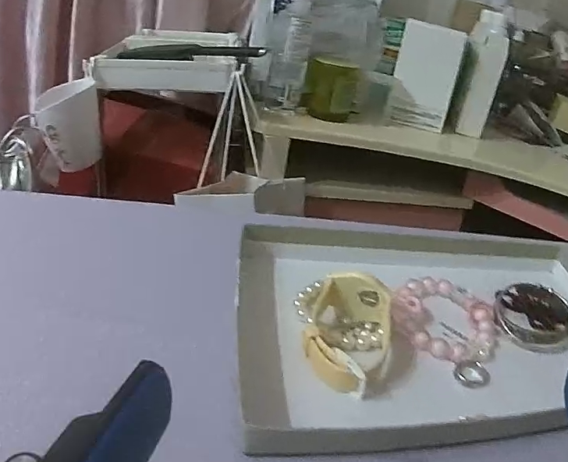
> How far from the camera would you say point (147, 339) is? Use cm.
29.0
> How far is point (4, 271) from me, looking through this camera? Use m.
0.324
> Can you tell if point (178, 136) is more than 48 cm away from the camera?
yes
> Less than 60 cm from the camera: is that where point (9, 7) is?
no
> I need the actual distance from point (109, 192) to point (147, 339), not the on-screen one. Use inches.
19.0
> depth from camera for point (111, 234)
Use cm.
38.7
